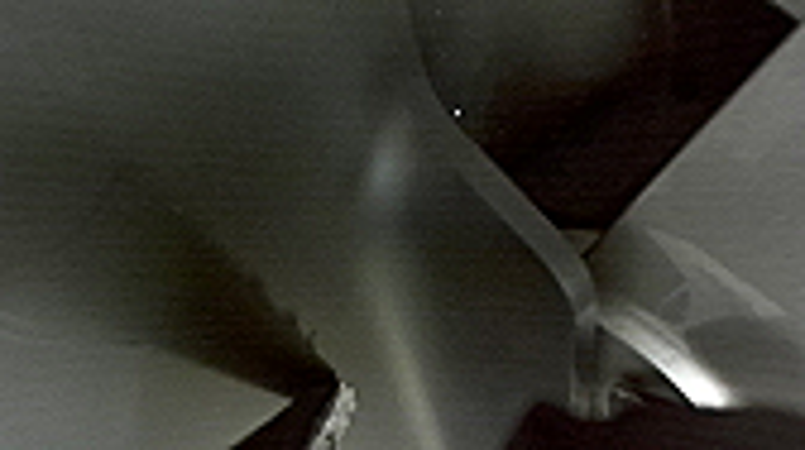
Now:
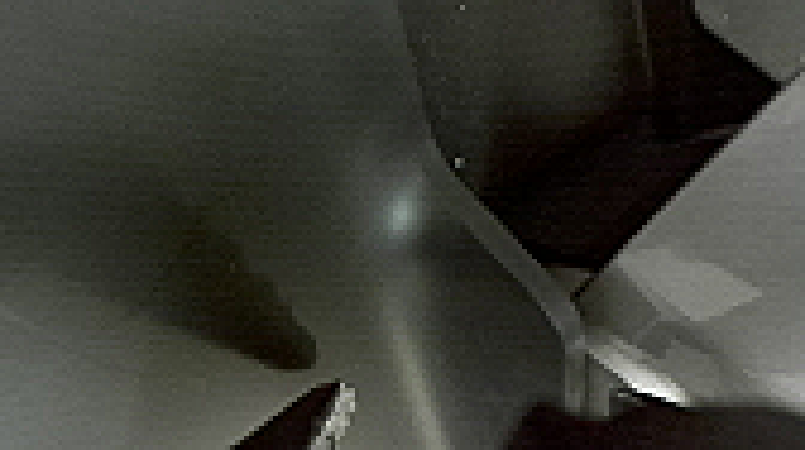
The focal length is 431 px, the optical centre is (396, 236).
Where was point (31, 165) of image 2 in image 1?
out of view
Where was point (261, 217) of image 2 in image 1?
[215, 156]
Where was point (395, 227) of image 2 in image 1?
[380, 177]
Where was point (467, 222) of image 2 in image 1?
[463, 171]
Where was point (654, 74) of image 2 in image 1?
[674, 28]
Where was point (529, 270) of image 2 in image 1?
[535, 226]
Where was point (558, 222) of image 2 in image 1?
[567, 183]
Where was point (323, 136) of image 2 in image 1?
[291, 61]
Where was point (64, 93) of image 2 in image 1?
out of view
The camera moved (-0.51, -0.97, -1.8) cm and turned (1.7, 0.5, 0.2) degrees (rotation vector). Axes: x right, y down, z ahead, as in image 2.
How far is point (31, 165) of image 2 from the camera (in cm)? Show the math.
Match in image 1: out of view, so can't triangulate
Depth by eye ≈ 8.2 cm
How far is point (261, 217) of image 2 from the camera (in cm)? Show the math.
Match in image 1: (215, 156)
Lens distortion: small
With the camera's turn undone = (215, 156) rotated by (-1.7, -0.5, -0.2) degrees = (211, 170)
Disparity in x = 211 - 261 = -50 px
Pixels from centre = 211 - 396 = -185 px
Depth = (focal length × move right - pixels from centre × move ahead) / disparity = (431 × (-0.51) - (-185) × (-1.8)) / (-50) = (-219.81 - 333) / (-50) = -552.81 / (-50) = 11.1 cm
